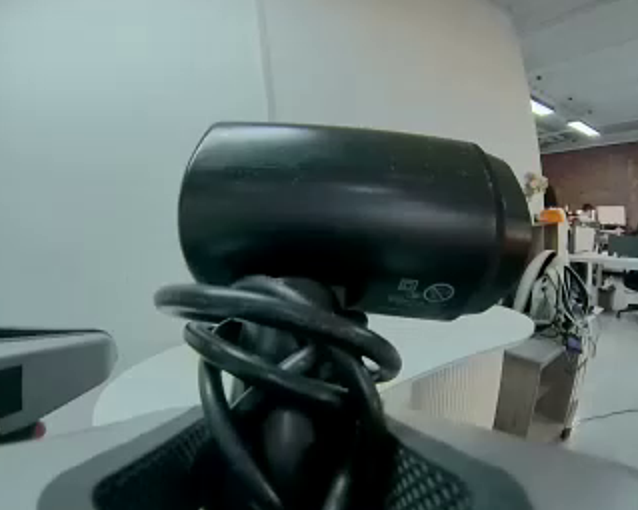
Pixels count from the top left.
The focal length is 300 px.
1. If I'm looking through this camera, how far away is the point at (263, 39)?
It's about 93.8 centimetres away.
2. Which object has the greater depth, the point at (95, 303) or the point at (473, 271)?
I'd go with the point at (95, 303).
3. How far away from the viewer does the point at (369, 127) sit?
Approximately 116.5 centimetres.
